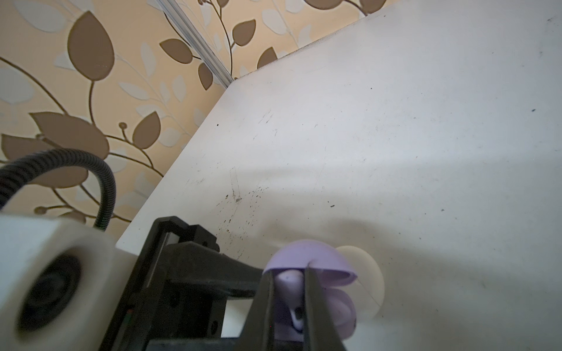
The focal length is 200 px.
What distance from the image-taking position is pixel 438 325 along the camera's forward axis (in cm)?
12.3

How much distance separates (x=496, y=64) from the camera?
206 millimetres

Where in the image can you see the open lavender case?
(309, 258)

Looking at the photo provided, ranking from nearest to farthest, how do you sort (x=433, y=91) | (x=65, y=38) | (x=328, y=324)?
(x=328, y=324) < (x=433, y=91) < (x=65, y=38)

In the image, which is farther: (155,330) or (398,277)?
(398,277)

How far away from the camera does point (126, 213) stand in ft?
1.708

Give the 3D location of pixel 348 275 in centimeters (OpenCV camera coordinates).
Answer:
(3.5, 5.3, 10.9)

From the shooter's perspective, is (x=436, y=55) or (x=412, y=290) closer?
(x=412, y=290)

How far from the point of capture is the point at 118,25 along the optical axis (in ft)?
1.713

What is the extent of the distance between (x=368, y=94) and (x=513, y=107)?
5.82 inches

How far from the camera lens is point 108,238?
73 mm

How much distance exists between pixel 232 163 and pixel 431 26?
385mm

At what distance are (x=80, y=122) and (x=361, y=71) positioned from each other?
2.047ft

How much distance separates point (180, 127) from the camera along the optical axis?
641 millimetres

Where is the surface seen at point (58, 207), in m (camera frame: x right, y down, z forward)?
(-0.503, 0.075, 0.436)

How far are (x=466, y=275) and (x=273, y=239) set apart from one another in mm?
163

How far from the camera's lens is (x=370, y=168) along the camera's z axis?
0.213 metres

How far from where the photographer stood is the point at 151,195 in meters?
0.505
